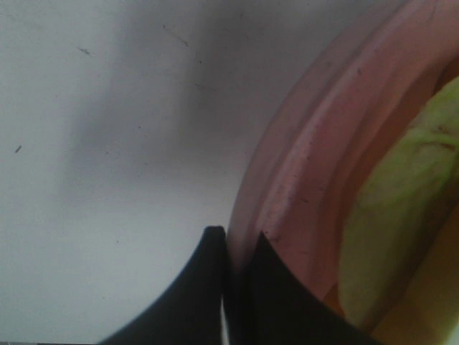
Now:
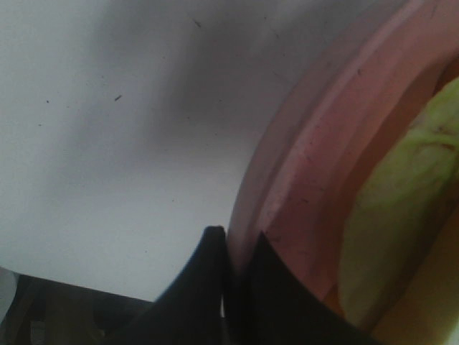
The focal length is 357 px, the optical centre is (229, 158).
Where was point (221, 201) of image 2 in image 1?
[171, 232]
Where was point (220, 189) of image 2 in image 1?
[166, 220]
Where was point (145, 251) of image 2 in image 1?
[99, 299]
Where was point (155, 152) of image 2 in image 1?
[76, 197]
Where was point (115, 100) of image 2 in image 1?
[12, 152]
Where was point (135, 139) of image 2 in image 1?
[49, 188]
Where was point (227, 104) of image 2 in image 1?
[146, 130]
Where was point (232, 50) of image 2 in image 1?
[134, 71]
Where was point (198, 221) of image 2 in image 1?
[150, 258]
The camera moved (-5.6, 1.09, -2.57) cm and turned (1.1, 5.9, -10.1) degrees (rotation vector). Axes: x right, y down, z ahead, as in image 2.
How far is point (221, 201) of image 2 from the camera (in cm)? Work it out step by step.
Same point in image 1: (171, 232)
Lens distortion: small
Corrected for the turn = (171, 232) rotated by (-1.1, -5.9, 10.1) degrees = (119, 226)
Disparity in x = 119 - 221 = -102 px
Pixels from centre = 119 - 229 = -110 px
Depth = (focal length * move right - pixels from centre * move ahead) / disparity = (357 * (-5.6) - (-110) * (-2.57)) / (-102) = (-1999.2 - 282.7) / (-102) = -2281.9 / (-102) = 22.4 cm
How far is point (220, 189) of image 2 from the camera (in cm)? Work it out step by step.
Same point in image 1: (166, 220)
Lens distortion: small
Corrected for the turn = (166, 220) rotated by (-1.1, -5.9, 10.1) degrees = (116, 213)
Disparity in x = 116 - 220 = -104 px
Pixels from centre = 116 - 229 = -113 px
Depth = (focal length * move right - pixels from centre * move ahead) / disparity = (357 * (-5.6) - (-113) * (-2.57)) / (-104) = (-1999.2 - 290.41) / (-104) = -2289.61 / (-104) = 22.0 cm
